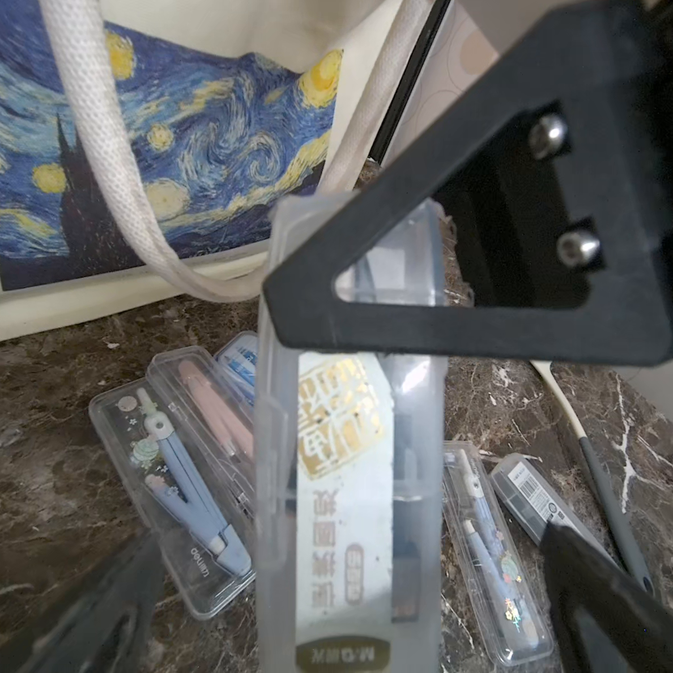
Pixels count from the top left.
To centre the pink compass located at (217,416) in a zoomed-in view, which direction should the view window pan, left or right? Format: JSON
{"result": "left"}
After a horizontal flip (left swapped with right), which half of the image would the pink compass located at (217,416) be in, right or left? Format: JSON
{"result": "right"}
